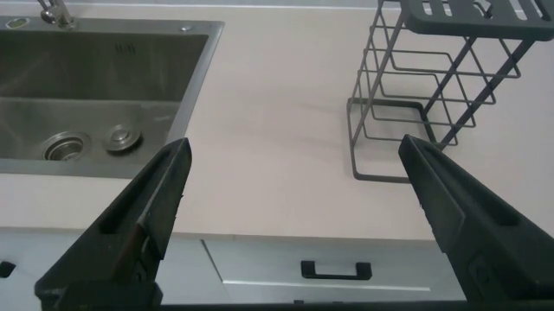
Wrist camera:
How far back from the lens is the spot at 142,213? 0.08 meters
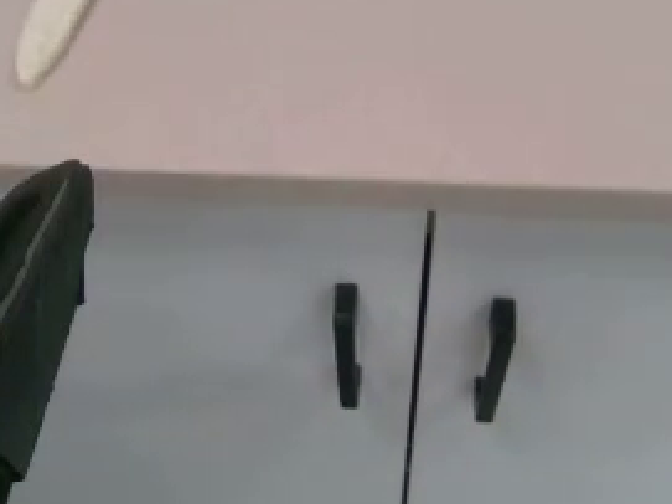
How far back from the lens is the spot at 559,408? 0.49 meters
